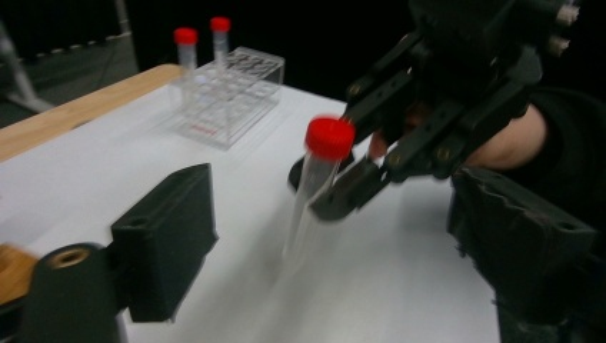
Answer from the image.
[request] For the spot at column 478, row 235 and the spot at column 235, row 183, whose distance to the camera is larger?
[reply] The spot at column 235, row 183
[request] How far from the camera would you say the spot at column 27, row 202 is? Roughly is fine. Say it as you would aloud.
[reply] Twenty-nine centimetres
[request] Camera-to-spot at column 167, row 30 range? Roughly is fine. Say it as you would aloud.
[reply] One hundred thirty-two centimetres
